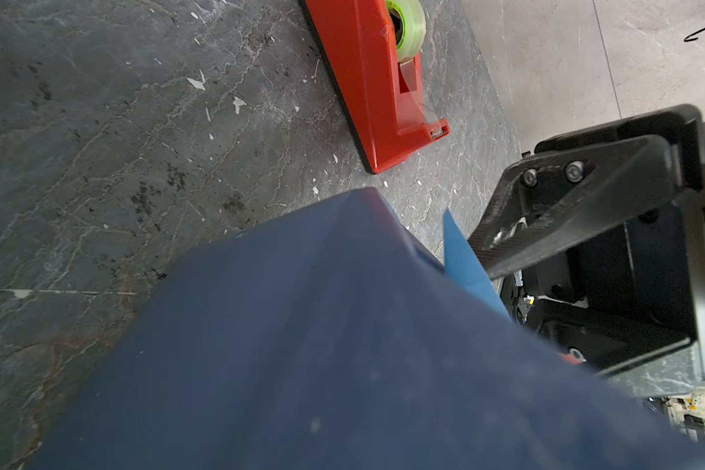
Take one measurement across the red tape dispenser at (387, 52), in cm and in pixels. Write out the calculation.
Real size ≈ 8.0 cm
Edge pixels: (332, 74), (424, 38)
Size in the image = √((424 − 332)² + (74 − 38)²) = 99 px
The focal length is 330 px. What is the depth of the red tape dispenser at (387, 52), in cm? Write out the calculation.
Distance from the camera = focal length × real size / size in the image = 330 × 8.0 / 99 = 26.7 cm
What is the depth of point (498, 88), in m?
0.69
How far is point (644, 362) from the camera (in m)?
0.11
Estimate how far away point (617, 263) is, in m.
0.13
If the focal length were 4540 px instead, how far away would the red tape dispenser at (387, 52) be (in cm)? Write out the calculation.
Distance from the camera = focal length × real size / size in the image = 4540 × 8.0 / 99 = 366.9 cm
